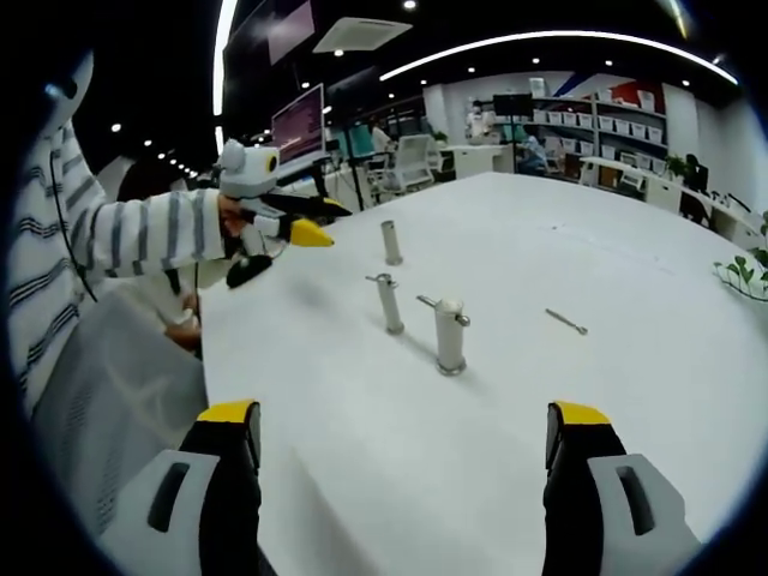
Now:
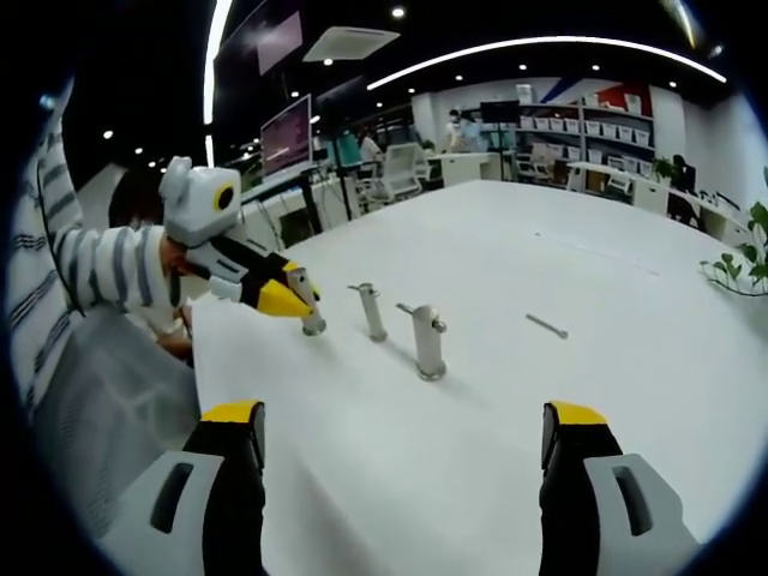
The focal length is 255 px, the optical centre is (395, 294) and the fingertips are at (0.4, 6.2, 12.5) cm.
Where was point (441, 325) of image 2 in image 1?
[464, 319]
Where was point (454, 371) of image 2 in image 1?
[473, 366]
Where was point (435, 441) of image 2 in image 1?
[452, 438]
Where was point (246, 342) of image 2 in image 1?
[259, 333]
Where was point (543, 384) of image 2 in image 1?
[559, 380]
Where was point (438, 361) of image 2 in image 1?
[459, 356]
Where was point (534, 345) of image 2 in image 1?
[553, 341]
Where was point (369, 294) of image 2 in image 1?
[387, 285]
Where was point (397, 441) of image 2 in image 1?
[414, 438]
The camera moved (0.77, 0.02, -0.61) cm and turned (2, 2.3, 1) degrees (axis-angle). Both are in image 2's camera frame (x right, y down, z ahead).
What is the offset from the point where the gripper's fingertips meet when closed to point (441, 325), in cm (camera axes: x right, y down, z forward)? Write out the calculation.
In image 1: (464, 319)
Lens distortion: too large to triangulate
Depth ≈ 17.4 cm
Right of the camera = (x - centre x) × depth / focal length = (441 - 395) × 17.4 / 255 = 3.1 cm
Down from the camera = (y - centre y) × depth / focal length = (325 - 294) × 17.4 / 255 = 2.1 cm
From the fingertips = (right, down, depth) - fingertips = (3.1, 2.1, 17.4) - (0.4, 6.2, 12.5) = (2.7, -4.1, 4.9) cm
Is that point where the fingertips would close? no
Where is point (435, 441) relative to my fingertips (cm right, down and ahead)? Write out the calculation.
In image 1: (452, 438)
Lens distortion: too large to triangulate
Depth ≈ 15.9 cm
Right of the camera ≈ 2.8 cm
Down from the camera ≈ 10.5 cm
From the fingertips = (right, down, depth) - fingertips = (2.8, 10.5, 15.9) - (0.4, 6.2, 12.5) = (2.4, 4.3, 3.4) cm
Is that point where the fingertips would close? no
